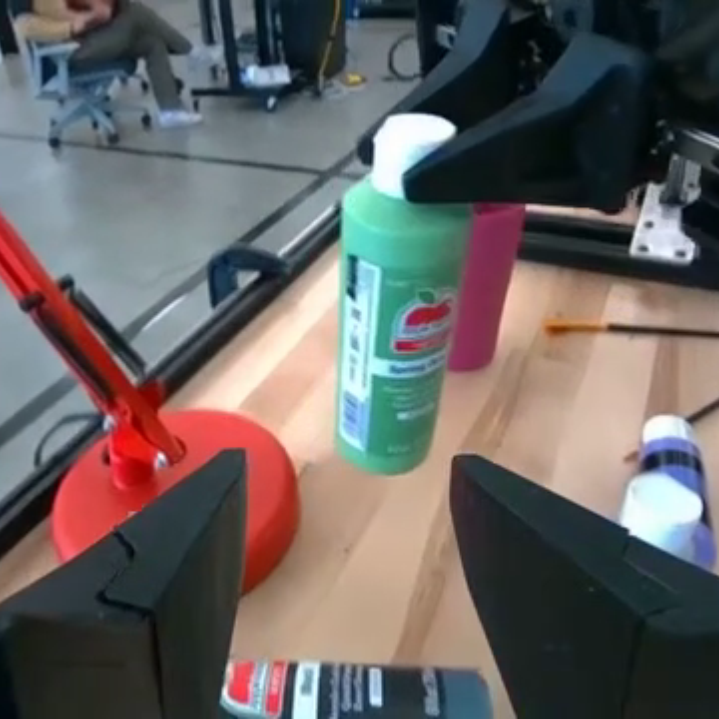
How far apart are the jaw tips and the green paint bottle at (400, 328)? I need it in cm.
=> 15.5 centimeters
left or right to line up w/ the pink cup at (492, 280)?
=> right
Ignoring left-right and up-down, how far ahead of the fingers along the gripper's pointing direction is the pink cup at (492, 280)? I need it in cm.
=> 34.3 centimeters
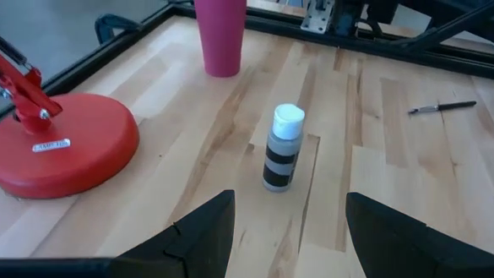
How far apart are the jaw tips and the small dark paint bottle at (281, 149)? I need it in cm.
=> 14.6 centimeters
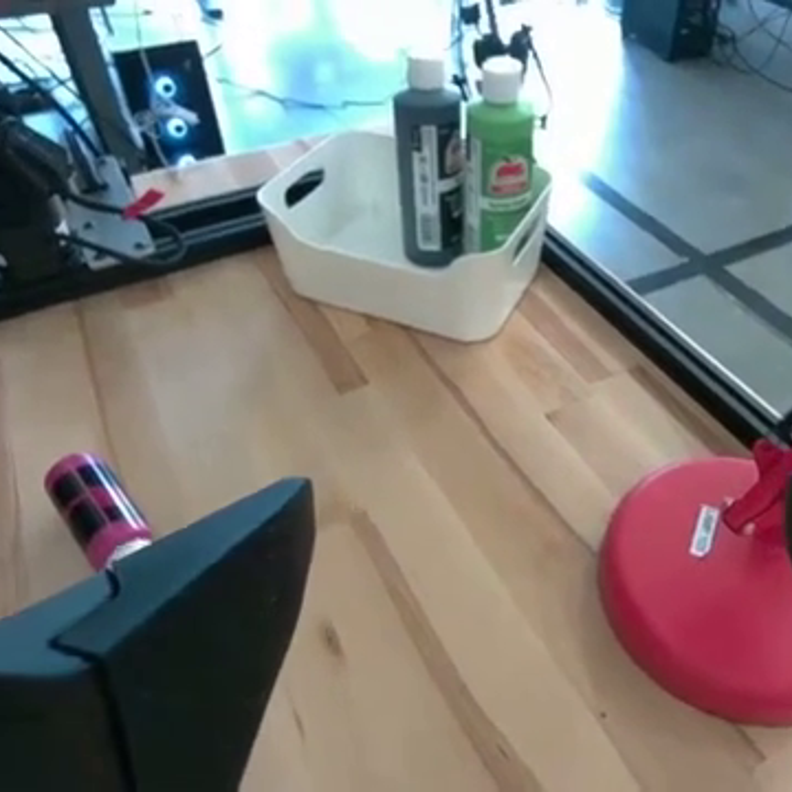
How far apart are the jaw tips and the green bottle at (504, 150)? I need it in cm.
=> 42.8 centimeters
